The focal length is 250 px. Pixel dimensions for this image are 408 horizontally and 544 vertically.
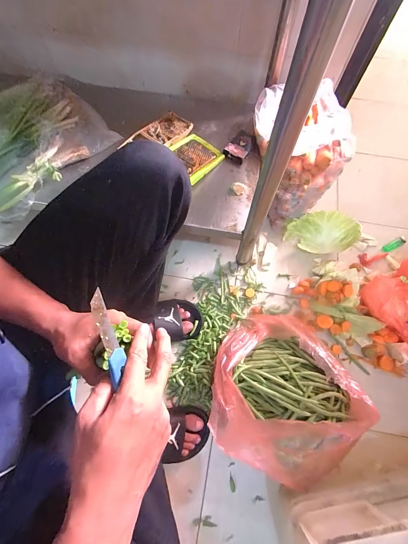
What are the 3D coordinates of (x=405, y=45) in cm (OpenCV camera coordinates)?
(80.0, -90.1, 99.2)

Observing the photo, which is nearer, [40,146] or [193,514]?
[193,514]

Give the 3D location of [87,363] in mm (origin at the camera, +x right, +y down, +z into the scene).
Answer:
(-136, 107, 290)

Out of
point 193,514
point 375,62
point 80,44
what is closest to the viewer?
point 193,514

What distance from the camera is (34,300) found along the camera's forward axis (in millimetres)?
326

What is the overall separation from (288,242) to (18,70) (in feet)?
3.488

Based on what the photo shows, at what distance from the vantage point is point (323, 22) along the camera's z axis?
0.247 m

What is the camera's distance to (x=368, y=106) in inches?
42.66

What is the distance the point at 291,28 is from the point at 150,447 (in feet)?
2.935

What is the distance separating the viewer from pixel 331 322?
674 mm

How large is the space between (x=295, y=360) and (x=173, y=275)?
404 millimetres

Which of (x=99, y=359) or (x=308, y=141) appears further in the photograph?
(x=308, y=141)

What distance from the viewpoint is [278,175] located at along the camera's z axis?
428 mm

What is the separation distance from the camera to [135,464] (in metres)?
0.212

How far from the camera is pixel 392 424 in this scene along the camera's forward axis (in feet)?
1.993

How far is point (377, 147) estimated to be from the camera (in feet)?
3.893

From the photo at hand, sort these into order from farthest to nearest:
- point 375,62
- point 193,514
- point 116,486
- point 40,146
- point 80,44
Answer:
point 375,62 → point 80,44 → point 40,146 → point 193,514 → point 116,486

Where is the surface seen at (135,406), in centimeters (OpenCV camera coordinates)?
(-6.1, 11.9, 22.2)

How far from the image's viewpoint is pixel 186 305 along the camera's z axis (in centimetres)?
70.0

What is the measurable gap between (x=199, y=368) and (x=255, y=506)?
1.024 ft

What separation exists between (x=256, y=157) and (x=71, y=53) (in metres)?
0.720

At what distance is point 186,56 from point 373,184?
0.767 meters

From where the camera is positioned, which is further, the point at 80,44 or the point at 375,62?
the point at 375,62
